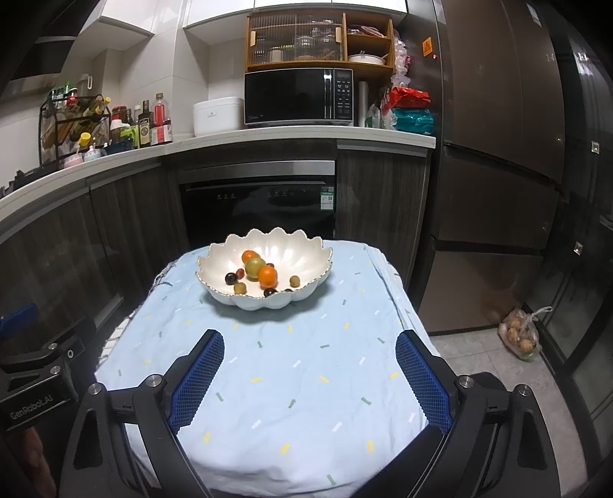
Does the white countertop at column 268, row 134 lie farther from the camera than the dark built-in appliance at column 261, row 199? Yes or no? no
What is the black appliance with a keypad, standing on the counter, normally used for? It is used for heating or cooking food quickly.
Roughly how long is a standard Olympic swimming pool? 50 metres
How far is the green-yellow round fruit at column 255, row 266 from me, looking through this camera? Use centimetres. around 47.6 cm
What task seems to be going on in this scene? Picking up or sorting fruit
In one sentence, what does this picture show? A gripper with two blue-padded jaws faces a cloth-covered table holding a scalloped white dish of small round fruit, in a kitchen with dark cabinets.
